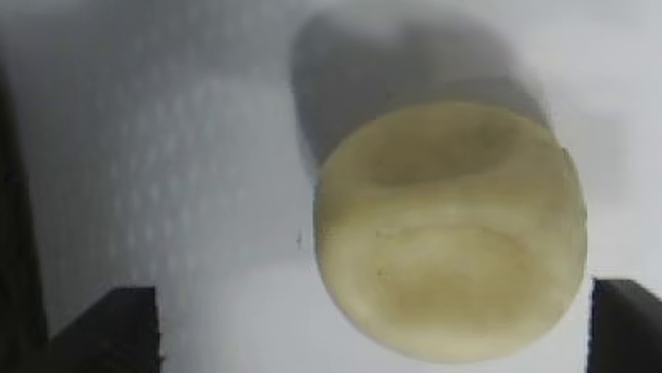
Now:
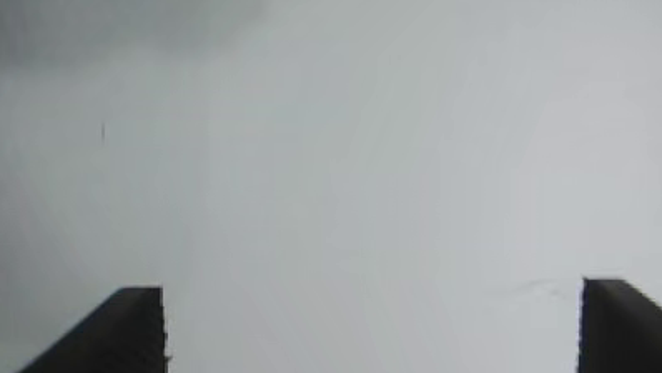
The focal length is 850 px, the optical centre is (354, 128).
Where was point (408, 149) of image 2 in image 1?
out of view
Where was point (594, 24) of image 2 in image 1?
out of view
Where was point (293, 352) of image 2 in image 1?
out of view
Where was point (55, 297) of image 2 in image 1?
out of view
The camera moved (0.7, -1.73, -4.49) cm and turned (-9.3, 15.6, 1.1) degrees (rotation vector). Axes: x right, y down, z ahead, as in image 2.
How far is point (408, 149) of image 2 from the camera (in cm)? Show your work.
Same point in image 1: out of view, so can't triangulate
Estimated depth ≈ 30.7 cm
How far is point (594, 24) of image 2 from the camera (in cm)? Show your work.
Same point in image 1: out of view, so can't triangulate
Estimated depth ≈ 30.0 cm
